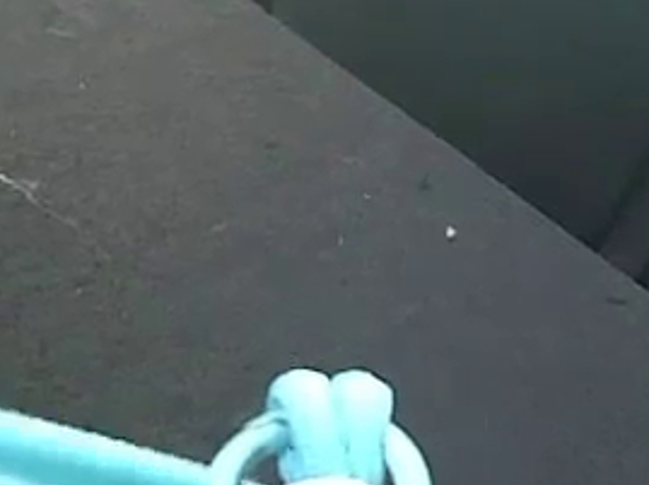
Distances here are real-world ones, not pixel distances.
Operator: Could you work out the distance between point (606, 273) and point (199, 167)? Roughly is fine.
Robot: About 18cm, straight-line.
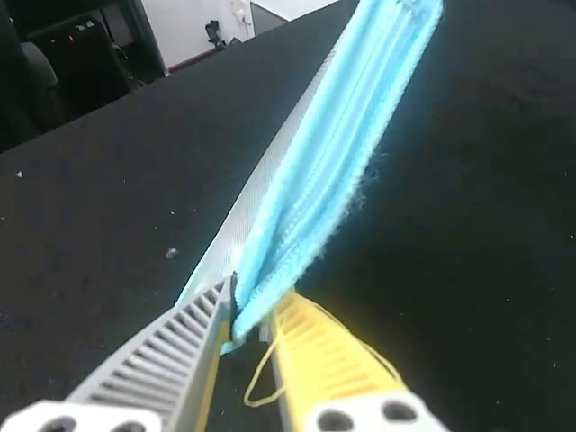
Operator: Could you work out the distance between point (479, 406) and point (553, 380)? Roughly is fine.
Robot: About 4cm, straight-line.
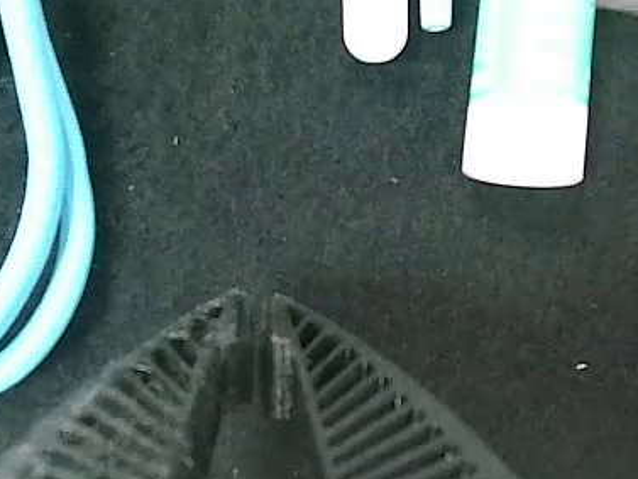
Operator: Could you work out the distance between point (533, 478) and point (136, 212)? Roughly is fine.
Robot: About 9cm, straight-line.
